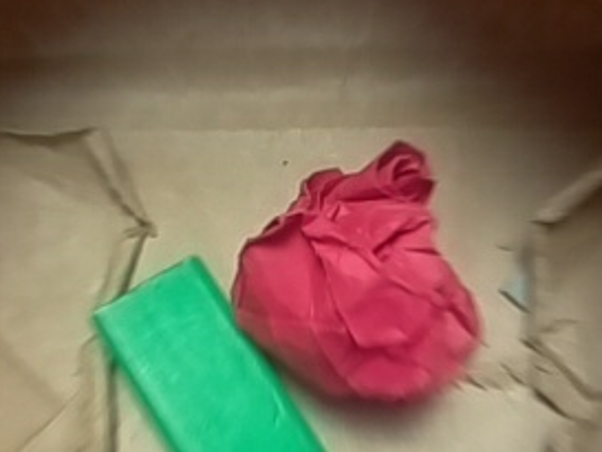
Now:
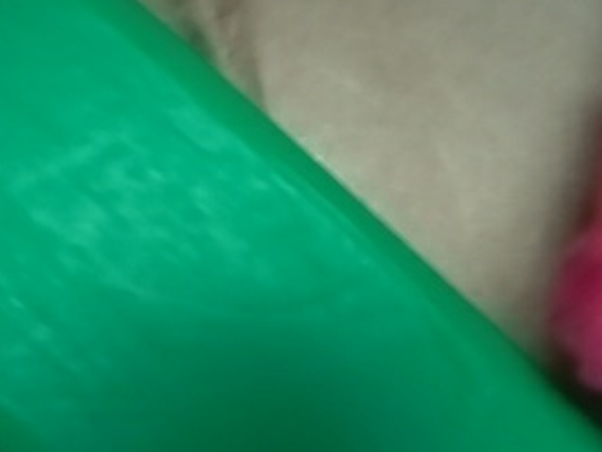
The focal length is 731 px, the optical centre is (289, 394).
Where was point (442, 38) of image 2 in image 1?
[181, 168]
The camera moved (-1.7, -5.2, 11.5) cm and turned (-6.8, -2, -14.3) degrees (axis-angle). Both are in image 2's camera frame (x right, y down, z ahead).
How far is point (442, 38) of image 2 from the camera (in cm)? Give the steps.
Same point in image 1: (181, 168)
Lens distortion: too large to triangulate
Estimated depth ≈ 6.5 cm
